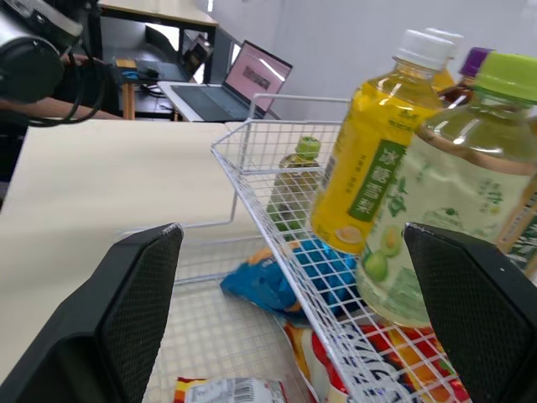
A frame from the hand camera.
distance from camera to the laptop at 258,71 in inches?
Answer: 47.7 inches
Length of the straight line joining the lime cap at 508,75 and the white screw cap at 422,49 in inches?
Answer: 2.2 inches
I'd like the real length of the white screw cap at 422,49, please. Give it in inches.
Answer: 1.1 inches
